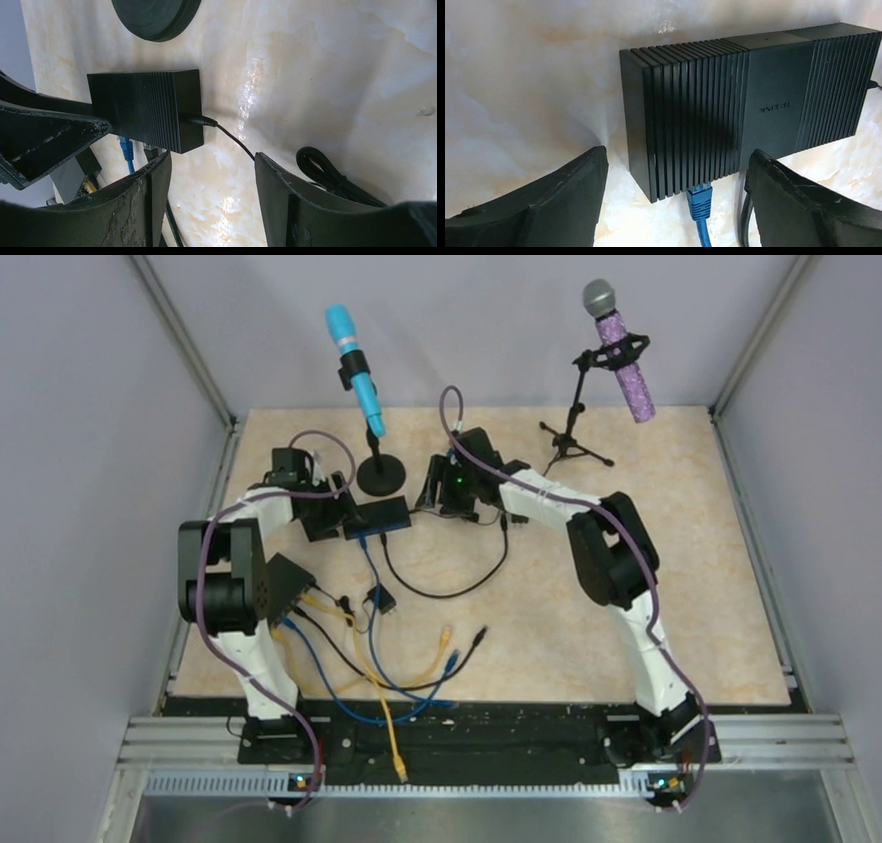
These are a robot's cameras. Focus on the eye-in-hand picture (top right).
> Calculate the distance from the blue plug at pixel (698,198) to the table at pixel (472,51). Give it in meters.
Approximately 0.12 m.
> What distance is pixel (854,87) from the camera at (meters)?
I'd estimate 0.17 m.
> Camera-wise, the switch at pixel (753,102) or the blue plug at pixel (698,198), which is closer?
That's the switch.
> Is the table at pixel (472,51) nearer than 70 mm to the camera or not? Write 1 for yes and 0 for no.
0
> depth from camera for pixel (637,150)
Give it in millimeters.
Somewhere near 143 mm.
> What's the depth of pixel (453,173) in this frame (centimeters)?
13 cm or so.
